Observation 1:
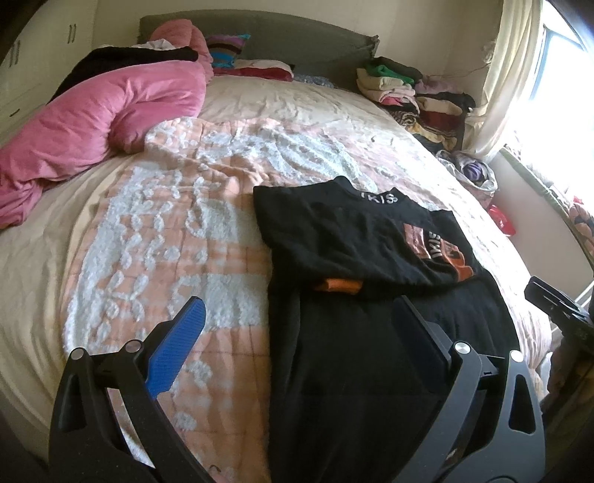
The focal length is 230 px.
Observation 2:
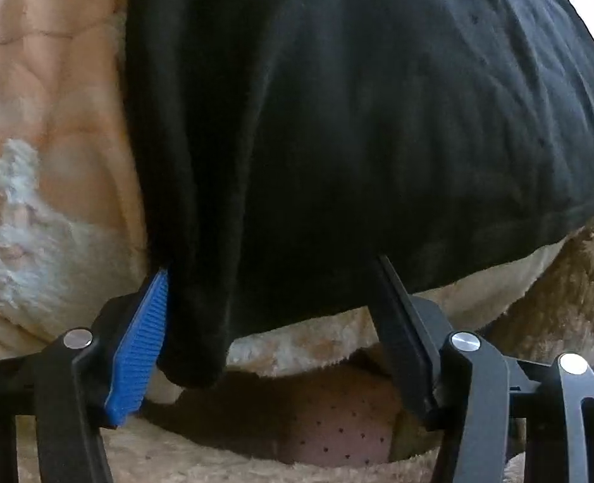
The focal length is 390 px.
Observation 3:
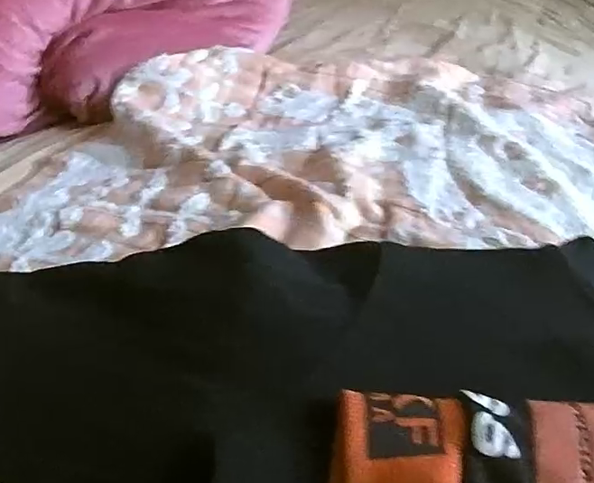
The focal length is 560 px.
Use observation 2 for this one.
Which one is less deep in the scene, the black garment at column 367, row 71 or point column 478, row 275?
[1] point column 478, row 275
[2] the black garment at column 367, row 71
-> [2] the black garment at column 367, row 71
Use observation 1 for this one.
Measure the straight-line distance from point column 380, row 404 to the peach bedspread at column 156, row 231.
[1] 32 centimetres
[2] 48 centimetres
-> [1] 32 centimetres
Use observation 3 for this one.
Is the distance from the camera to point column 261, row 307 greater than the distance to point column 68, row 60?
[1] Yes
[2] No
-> [2] No
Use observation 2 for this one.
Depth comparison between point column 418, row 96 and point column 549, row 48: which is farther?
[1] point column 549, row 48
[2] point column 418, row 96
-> [1] point column 549, row 48
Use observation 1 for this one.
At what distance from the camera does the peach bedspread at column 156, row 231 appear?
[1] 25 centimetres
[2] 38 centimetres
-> [1] 25 centimetres
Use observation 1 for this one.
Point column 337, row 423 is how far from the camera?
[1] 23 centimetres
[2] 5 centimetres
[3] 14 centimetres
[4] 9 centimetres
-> [3] 14 centimetres
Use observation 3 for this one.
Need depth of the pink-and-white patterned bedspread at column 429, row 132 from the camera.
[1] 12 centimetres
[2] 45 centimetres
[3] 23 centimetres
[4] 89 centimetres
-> [2] 45 centimetres
